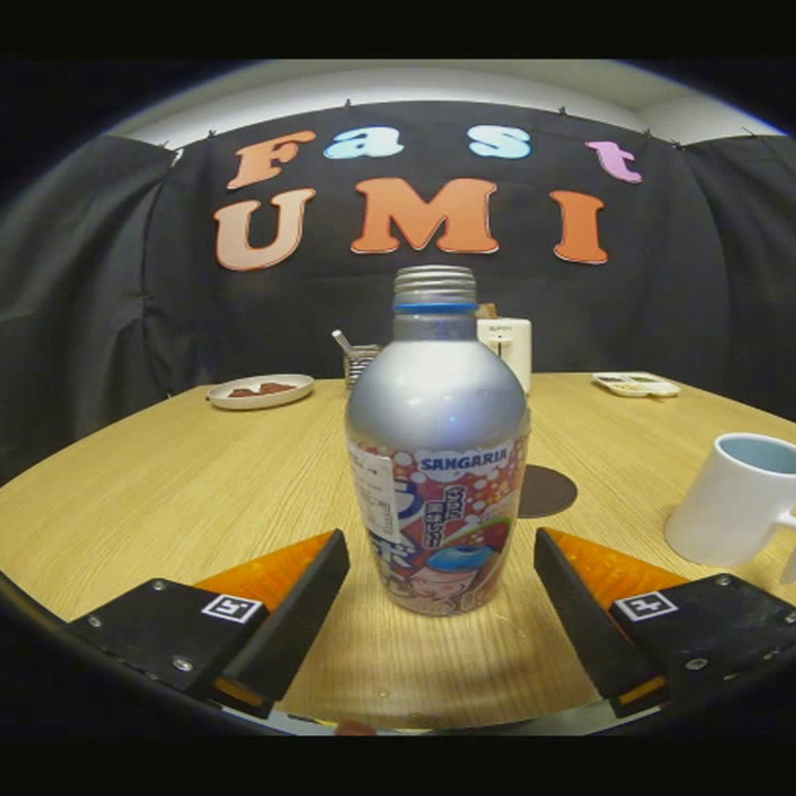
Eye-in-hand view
To fit around the bottle at pixel (439,410), the fingers should spread 0.058 m.
The distance from the plate at pixel (302,390) to the bottle at pixel (439,410) is 0.505 m.
The bottle at pixel (439,410) and the plate at pixel (302,390) differ in depth, and the closer of them is the bottle.
